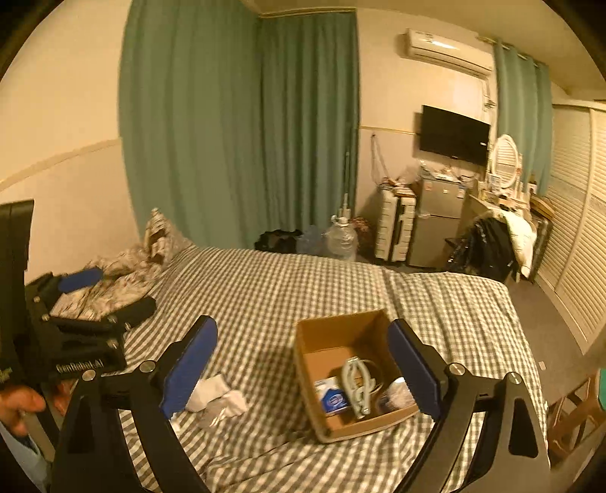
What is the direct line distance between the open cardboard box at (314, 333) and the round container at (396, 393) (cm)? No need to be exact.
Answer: 20
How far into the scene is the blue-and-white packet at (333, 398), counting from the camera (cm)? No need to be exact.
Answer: 36
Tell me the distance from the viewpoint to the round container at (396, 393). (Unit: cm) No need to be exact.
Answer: 31
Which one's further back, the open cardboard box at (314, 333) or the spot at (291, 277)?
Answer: spot at (291, 277)
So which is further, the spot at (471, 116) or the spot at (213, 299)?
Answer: spot at (471, 116)
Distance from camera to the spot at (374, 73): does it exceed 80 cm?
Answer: Yes
